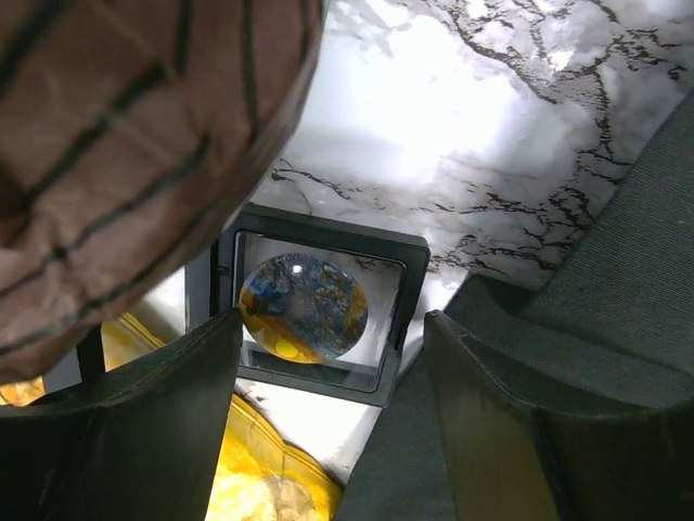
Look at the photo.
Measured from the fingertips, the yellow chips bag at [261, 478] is 7.5 centimeters away.
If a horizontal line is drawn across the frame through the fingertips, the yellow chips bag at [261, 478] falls below it.
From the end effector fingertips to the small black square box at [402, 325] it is 2.5 centimeters.
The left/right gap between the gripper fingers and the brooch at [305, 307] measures 0.8 centimeters to the left.
